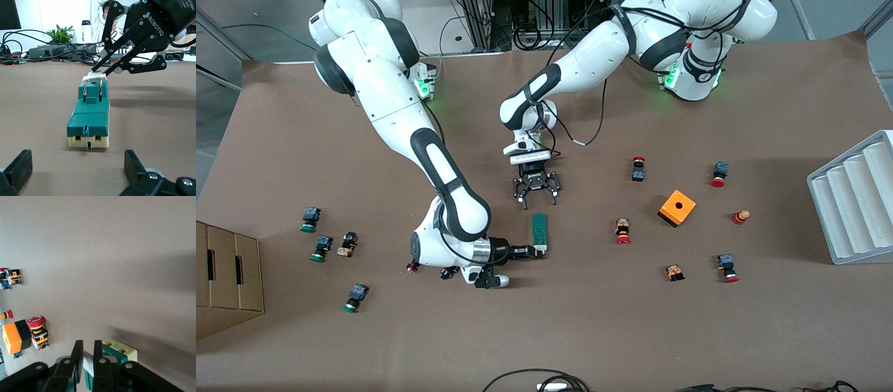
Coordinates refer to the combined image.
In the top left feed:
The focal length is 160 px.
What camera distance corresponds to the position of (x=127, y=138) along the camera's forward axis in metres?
0.190

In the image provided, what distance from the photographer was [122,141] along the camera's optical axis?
0.608ft

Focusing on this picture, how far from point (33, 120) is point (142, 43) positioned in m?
0.205

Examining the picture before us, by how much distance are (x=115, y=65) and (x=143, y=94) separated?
90 mm

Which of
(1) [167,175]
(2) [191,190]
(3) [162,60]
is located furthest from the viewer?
(3) [162,60]

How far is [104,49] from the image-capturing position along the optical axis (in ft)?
0.883

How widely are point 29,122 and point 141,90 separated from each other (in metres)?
0.232

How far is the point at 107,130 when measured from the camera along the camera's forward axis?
0.170 meters

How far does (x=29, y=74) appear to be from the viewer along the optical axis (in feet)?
1.662

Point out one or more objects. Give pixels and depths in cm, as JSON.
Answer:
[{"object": "white slider", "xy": [95, 75], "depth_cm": 26.3}]

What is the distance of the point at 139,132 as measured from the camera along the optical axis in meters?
0.201

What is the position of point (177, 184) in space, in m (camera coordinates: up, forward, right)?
(-0.053, 0.097, 0.049)

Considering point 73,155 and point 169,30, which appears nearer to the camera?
point 73,155

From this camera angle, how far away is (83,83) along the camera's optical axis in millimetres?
241

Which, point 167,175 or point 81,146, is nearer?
point 167,175

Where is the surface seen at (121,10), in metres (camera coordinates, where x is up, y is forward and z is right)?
(0.136, 0.247, 0.036)

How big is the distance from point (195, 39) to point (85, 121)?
0.810ft

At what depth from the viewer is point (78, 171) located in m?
0.145
